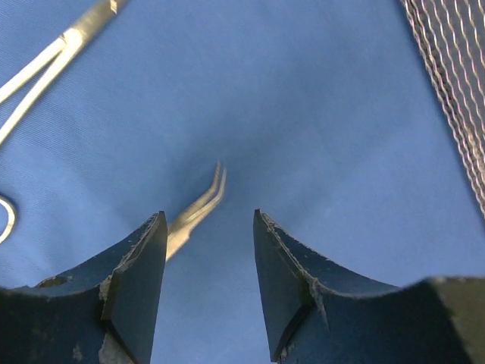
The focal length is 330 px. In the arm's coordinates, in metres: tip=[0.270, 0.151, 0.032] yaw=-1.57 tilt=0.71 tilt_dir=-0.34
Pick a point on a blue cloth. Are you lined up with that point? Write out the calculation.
Blue cloth: pixel (277, 86)
Going straight down, the gripper lands at: (199, 207)
Error right in the picture: about 0.040 m
Error up in the picture: about 0.060 m
Picture right, in the arm's axes = (cos(yaw), sin(yaw)) = (cos(-1.57), sin(-1.57)) = (0.001, -1.000)
Picture up, in the arm's axes = (-sin(yaw), cos(yaw)) = (1.000, 0.001)
Move = error right * picture right + error up * picture up = 0.040 * (0.001, -1.000) + 0.060 * (1.000, 0.001) = (0.060, -0.040) m
New position = tip + move = (0.270, 0.151) + (0.060, -0.040) = (0.330, 0.111) m
Distance to move = sqrt(0.060^2 + (-0.040)^2) = 0.072 m
Lined up (within 0.02 m)? 0.072 >= 0.02, so no
